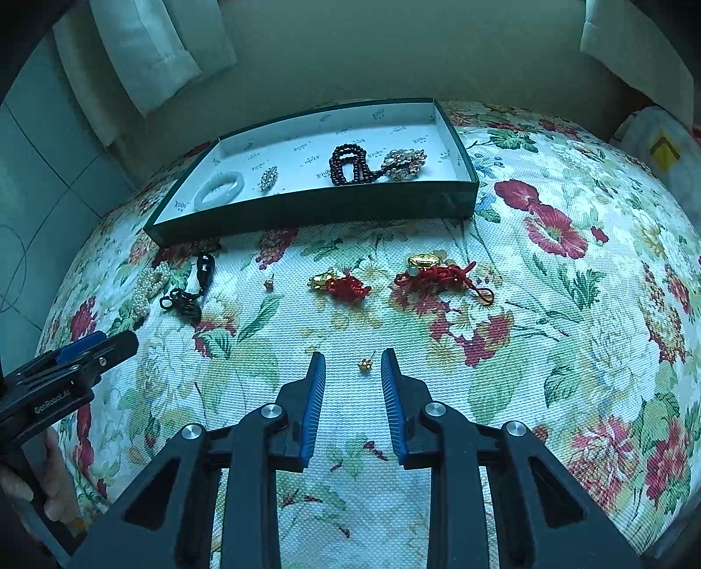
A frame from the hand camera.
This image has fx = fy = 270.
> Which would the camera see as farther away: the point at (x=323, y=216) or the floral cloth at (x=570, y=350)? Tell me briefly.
The point at (x=323, y=216) is the farther one.
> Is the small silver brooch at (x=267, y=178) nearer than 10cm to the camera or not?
no
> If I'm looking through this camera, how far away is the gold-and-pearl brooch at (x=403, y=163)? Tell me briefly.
Estimated at 22.2cm.
